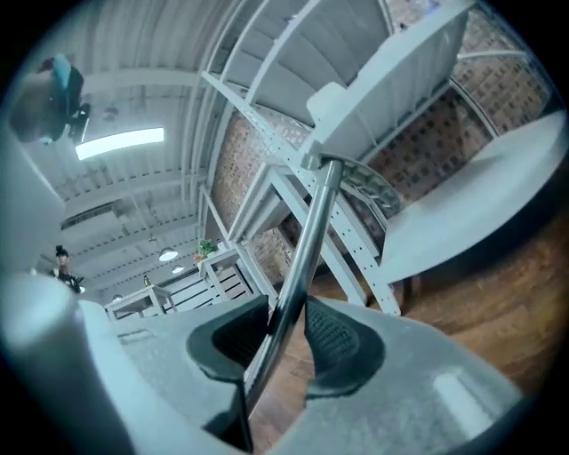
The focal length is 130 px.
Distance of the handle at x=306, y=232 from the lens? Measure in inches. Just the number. 3.8
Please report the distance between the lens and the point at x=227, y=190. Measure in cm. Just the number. 209.4
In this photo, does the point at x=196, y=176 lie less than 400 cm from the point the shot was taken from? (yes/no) yes
